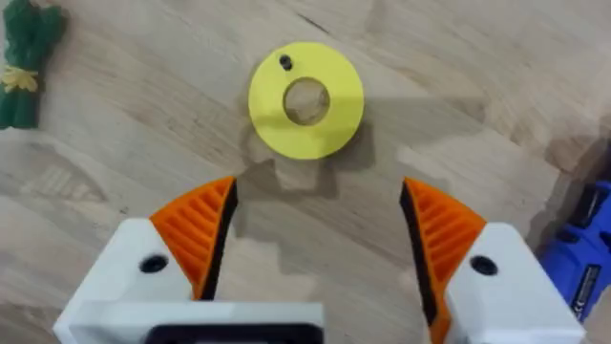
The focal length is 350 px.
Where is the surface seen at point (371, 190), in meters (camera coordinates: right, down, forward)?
(0.053, 0.021, 0.296)

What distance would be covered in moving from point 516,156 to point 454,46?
106 millimetres

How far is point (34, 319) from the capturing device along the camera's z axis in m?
0.306

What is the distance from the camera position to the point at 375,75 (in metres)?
0.285

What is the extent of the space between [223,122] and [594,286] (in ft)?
1.021

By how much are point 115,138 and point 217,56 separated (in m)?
0.107

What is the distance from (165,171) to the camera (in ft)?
0.957

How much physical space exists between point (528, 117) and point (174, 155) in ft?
0.972

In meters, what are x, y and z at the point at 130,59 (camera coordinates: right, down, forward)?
(-0.144, -0.086, 0.280)

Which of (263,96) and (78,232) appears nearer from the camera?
(263,96)

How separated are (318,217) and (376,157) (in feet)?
0.232

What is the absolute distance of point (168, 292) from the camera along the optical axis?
0.135 m

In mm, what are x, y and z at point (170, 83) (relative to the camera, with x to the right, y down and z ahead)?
(-113, -67, 283)

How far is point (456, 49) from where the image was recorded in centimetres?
28.3

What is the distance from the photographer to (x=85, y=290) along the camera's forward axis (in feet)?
0.434

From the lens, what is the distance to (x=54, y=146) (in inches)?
11.34

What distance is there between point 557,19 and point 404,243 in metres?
0.220

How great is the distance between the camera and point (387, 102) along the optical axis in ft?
0.943

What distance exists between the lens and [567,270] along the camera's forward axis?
0.267m
